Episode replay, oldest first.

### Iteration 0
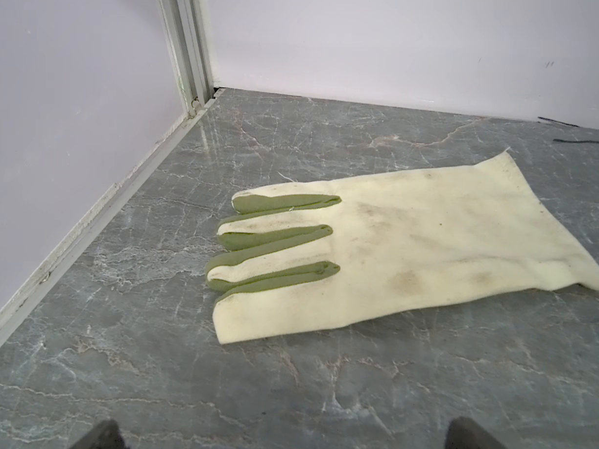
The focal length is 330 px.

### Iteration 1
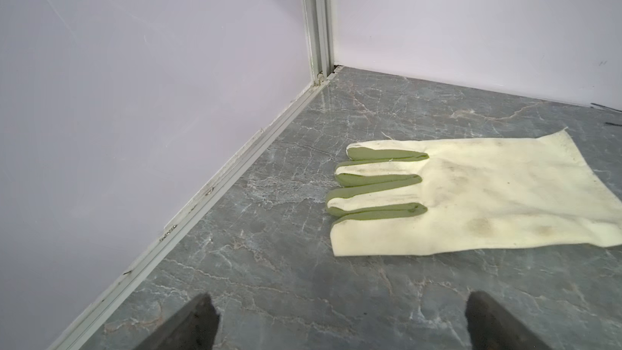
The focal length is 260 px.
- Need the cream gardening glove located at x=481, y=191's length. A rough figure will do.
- roughly 26 cm
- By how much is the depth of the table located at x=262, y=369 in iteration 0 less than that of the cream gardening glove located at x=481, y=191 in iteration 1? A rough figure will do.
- 5 cm
